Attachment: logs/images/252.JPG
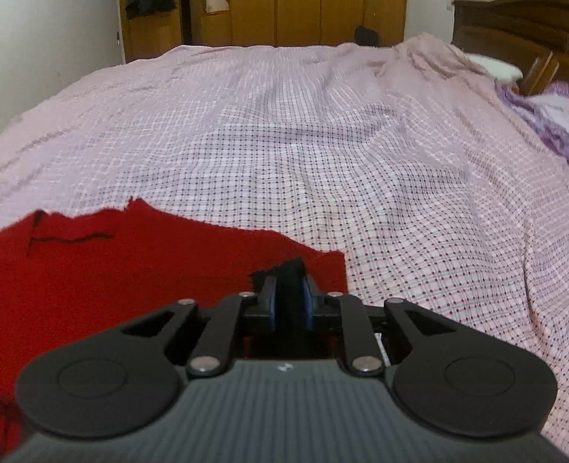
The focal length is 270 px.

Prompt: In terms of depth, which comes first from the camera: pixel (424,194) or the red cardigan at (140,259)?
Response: The red cardigan at (140,259) is closer to the camera.

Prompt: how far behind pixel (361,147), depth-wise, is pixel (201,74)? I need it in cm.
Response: About 31.1 centimetres further away.

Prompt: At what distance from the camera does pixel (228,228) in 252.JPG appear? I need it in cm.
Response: Roughly 21.0 centimetres.

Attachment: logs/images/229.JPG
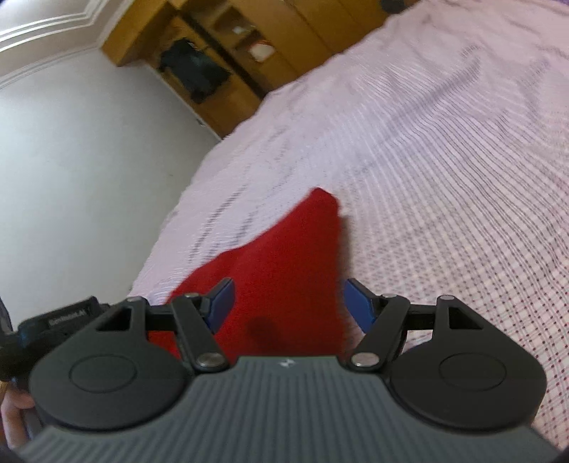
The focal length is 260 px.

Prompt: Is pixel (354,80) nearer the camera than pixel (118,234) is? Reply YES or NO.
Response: YES

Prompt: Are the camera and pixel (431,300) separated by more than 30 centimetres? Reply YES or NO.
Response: NO

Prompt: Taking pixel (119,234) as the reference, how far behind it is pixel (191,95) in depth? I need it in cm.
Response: Roughly 97.1 centimetres farther from the camera.

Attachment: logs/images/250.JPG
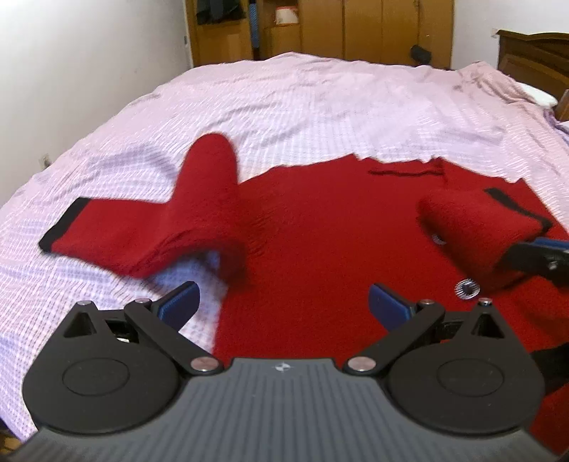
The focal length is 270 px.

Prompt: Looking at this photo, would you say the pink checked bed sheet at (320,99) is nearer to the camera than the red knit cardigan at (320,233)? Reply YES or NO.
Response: NO

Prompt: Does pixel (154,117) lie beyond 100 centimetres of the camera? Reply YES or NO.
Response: NO

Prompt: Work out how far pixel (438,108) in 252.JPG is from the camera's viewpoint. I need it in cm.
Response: Looks like 42.0 centimetres.

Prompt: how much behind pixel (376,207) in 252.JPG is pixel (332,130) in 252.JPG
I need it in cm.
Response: Estimated 10.7 centimetres.

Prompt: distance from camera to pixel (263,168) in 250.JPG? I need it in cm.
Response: The depth is 37.1 centimetres.

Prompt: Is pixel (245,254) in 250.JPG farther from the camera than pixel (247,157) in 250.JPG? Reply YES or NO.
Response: NO

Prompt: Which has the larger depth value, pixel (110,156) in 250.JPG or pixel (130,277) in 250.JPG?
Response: Pixel (110,156) in 250.JPG.

